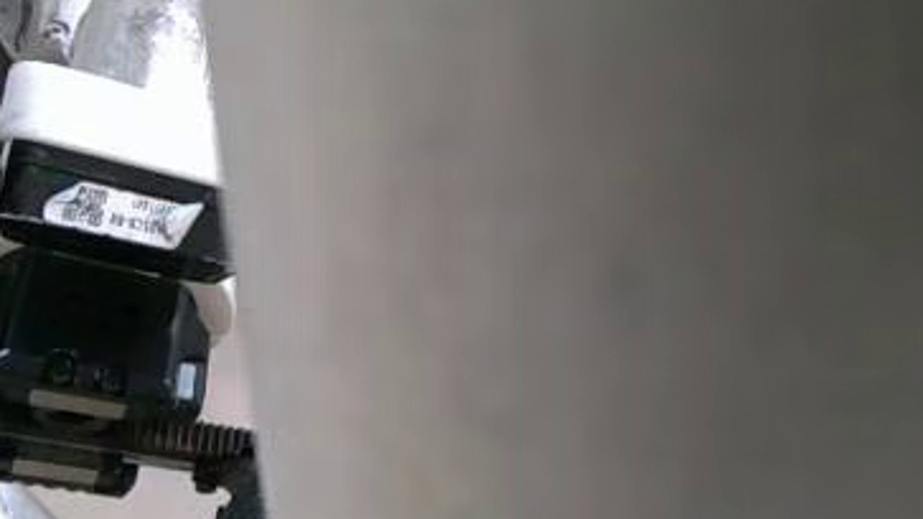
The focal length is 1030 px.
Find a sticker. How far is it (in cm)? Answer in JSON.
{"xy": [90, 209], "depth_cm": 19.0}
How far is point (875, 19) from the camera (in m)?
0.04
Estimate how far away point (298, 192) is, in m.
0.05
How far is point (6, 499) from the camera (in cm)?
31.2
